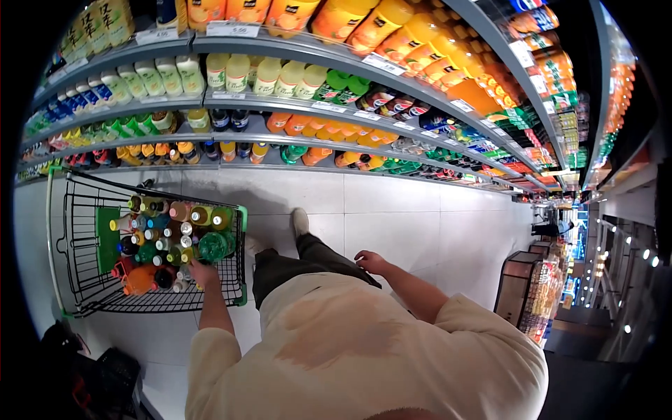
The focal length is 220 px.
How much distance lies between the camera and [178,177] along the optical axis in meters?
1.040

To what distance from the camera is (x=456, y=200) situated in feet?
7.406

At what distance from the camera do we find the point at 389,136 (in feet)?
3.156

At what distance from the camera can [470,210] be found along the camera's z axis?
240.1 centimetres

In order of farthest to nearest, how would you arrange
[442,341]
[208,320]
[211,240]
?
[211,240] → [208,320] → [442,341]

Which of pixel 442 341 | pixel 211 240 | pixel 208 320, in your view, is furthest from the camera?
pixel 211 240

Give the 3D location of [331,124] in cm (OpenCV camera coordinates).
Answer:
(-5.4, -35.6, 83.4)

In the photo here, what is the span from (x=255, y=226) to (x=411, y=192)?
4.537ft

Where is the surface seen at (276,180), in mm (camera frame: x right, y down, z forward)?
(-450, -205, 1371)

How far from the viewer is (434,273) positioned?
81.98 inches

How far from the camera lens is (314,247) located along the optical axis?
1.055 metres

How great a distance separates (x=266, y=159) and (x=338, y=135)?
53.8 centimetres

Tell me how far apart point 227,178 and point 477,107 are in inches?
57.40

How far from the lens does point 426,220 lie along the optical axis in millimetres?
2043

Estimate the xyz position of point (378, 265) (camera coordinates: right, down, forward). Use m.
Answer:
(0.105, 0.168, 0.656)

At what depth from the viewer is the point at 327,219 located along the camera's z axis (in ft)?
5.905

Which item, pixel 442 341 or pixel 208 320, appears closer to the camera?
pixel 442 341

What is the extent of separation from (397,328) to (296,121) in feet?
2.652

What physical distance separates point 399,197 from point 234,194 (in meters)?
1.342

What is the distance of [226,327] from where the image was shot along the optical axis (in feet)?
1.388

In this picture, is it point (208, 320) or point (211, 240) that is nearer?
point (208, 320)

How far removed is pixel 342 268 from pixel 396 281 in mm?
204
